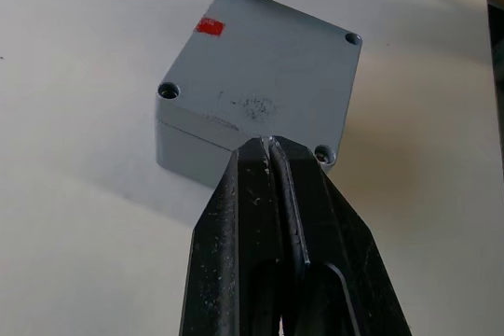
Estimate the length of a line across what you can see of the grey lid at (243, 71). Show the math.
True size: about 6.9 cm
Edge pixels: (183, 48), (345, 112)
Apparent size = sqrt((345 - 183)^2 + (112 - 48)^2) = 174 px
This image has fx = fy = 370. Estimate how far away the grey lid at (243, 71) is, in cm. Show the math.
Distance from the camera = focal length * true size / apparent size = 370 * 6.9 / 174 = 14.7 cm
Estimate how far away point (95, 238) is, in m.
0.16
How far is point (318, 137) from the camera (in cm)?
13.6
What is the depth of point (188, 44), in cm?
15.0
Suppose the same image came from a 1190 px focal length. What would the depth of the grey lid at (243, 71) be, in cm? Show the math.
Distance from the camera = focal length * true size / apparent size = 1190 * 6.9 / 174 = 47.2 cm
